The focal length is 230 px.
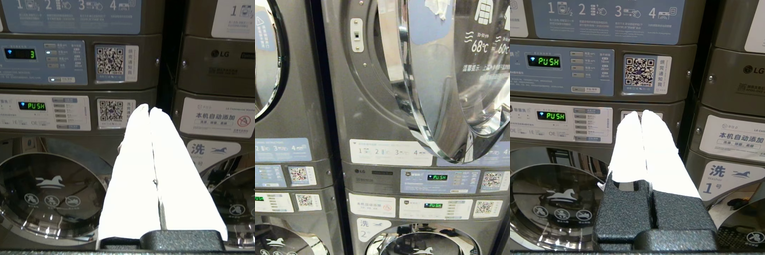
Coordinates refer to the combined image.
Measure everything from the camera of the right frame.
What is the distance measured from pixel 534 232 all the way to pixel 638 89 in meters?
0.659

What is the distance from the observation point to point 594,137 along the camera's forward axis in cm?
58.5

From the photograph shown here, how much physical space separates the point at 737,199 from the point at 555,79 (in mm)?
578

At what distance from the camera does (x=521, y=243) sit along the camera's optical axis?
0.811m

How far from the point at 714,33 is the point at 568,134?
0.405 metres

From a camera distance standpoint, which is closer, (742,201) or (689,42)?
(689,42)

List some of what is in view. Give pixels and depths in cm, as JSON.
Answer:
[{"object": "washer panel", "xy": [554, 120], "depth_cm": 55.6}]

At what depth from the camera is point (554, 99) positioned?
0.526 meters

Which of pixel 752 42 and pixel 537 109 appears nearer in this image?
pixel 752 42

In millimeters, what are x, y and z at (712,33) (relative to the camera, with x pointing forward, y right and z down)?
(501, 157, -201)

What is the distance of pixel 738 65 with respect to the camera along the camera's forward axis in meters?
0.473

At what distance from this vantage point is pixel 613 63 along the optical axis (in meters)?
0.484

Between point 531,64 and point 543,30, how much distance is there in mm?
78

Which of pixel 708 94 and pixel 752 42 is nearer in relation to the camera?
pixel 752 42

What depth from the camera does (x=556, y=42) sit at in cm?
45.5

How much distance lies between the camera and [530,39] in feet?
1.485

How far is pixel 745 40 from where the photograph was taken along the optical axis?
0.449 metres

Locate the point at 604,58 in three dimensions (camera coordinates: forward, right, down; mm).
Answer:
(476, -71, -145)
